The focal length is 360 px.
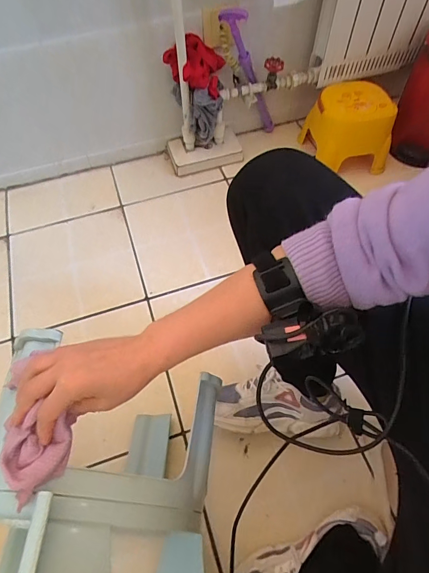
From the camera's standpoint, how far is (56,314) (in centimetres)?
84.9

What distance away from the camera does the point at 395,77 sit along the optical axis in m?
1.119

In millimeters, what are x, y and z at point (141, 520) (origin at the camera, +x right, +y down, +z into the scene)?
(-78, 250, 390)

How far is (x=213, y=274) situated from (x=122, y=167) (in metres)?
0.463

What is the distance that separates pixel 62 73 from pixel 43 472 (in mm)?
861

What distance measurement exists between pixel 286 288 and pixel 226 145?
0.864 meters

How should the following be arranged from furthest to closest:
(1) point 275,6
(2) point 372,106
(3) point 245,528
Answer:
(2) point 372,106 → (1) point 275,6 → (3) point 245,528

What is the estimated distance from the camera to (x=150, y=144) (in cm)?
106.2

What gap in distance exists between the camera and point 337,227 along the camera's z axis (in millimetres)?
305

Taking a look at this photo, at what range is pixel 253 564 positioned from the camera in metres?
0.577

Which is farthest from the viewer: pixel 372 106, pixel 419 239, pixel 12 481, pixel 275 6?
pixel 372 106

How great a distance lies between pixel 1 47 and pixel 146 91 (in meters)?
0.322

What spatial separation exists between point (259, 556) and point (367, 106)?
105.3 cm

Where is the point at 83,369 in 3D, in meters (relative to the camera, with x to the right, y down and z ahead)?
(-0.121, 0.076, 0.334)

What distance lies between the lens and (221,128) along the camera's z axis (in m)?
1.001

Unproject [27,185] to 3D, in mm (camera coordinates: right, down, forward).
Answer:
(-559, -303, 1063)

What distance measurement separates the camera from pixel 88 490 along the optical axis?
14.67 inches

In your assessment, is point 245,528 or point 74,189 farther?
point 74,189

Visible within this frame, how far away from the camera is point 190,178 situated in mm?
1054

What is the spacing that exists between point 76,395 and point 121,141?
2.910 ft

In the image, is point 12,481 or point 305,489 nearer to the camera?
point 12,481

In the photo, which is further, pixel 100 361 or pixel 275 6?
pixel 275 6

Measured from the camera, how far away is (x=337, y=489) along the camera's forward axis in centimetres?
66.1
